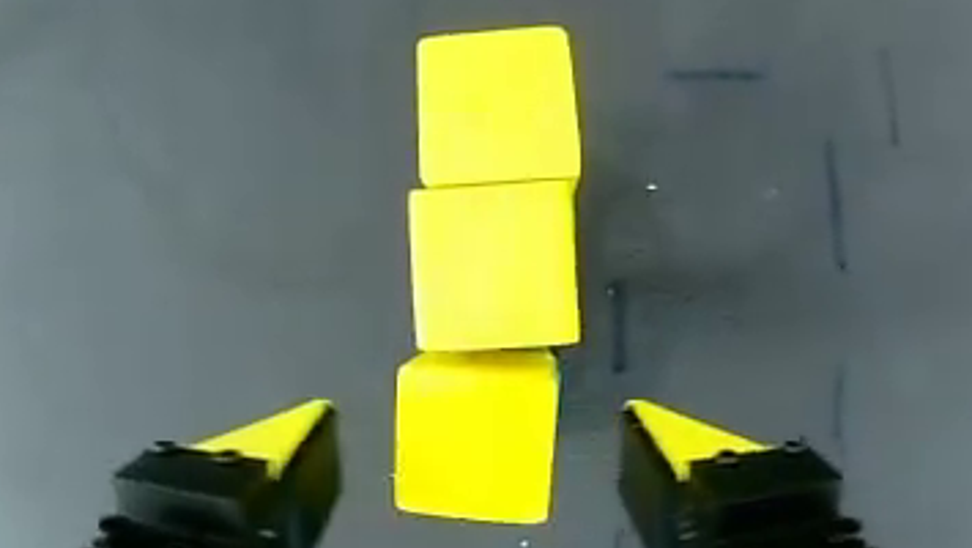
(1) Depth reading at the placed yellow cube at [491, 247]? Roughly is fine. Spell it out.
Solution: One hundred four millimetres.
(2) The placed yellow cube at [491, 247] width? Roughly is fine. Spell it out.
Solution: Twenty-nine millimetres.
